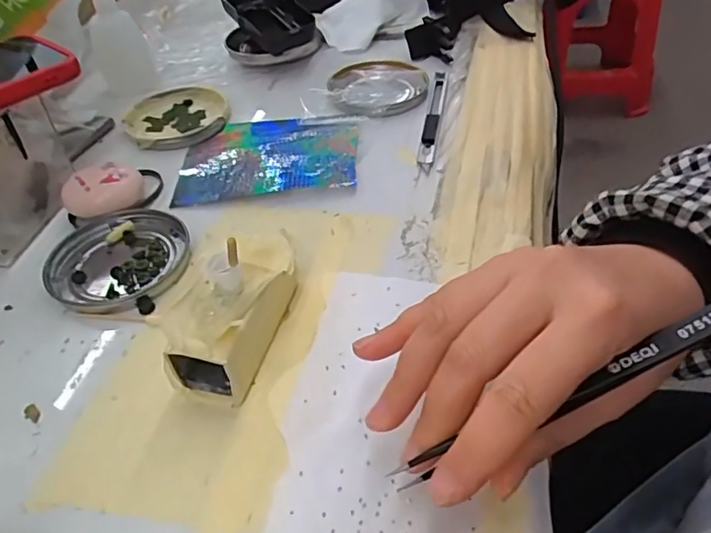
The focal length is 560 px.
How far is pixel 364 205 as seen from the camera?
35.1cm

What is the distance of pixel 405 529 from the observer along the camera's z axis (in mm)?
207

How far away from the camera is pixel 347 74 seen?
1.534 ft

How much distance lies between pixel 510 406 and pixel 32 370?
0.231 meters

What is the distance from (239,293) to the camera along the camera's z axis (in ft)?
0.835

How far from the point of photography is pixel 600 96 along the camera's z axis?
1.763m

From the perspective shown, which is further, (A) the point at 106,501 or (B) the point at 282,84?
(B) the point at 282,84

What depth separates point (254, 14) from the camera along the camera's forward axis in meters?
0.536

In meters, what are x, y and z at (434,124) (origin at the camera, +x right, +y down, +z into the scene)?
(0.057, -0.102, 0.403)

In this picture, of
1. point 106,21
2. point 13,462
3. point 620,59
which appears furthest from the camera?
point 620,59

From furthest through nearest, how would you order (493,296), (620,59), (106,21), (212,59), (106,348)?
(620,59), (212,59), (106,21), (106,348), (493,296)

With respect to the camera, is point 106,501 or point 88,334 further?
point 88,334

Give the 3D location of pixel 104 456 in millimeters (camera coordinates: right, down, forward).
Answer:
(-106, 81, 239)

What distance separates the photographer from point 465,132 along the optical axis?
0.393 metres

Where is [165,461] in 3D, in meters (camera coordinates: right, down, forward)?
(-0.079, 0.081, 0.234)

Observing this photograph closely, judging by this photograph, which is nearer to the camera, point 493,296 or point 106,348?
point 493,296

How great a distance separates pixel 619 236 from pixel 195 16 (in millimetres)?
522

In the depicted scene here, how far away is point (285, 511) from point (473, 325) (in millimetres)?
103

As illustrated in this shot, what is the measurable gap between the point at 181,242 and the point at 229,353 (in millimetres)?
126

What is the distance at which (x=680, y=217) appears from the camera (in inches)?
9.15

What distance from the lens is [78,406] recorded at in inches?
10.18

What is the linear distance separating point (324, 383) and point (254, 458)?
0.045m

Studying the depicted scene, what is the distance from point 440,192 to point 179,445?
209 millimetres
